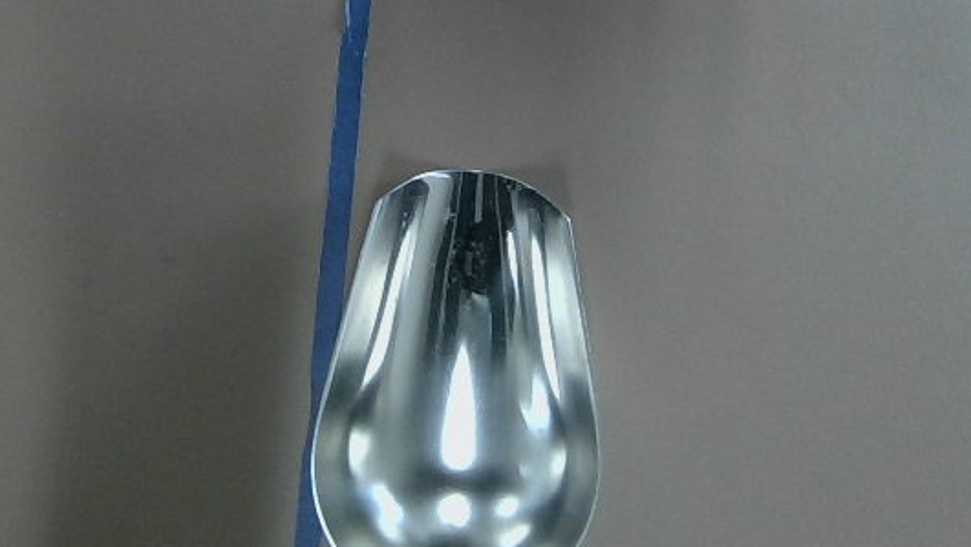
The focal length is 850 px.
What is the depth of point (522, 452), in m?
0.302
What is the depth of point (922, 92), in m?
0.325
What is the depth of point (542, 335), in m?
0.308
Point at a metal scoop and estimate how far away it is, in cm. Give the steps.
Position in the image: (456, 463)
Edge pixels: (328, 380), (589, 380)
Size in pixels = 589 - 328 = 261 px
Physical size ≈ 9.6 cm
Distance from the camera = focal length · physical size / size in pixels = 850 · 9.6 / 261 = 31.3 cm
